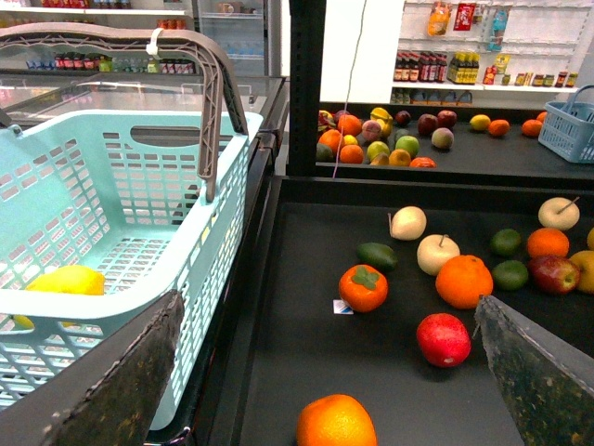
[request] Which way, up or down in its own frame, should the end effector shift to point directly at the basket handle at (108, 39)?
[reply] Up
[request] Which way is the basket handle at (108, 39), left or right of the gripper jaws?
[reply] Left
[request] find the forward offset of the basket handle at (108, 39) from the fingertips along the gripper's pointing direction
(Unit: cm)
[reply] 24.9 cm
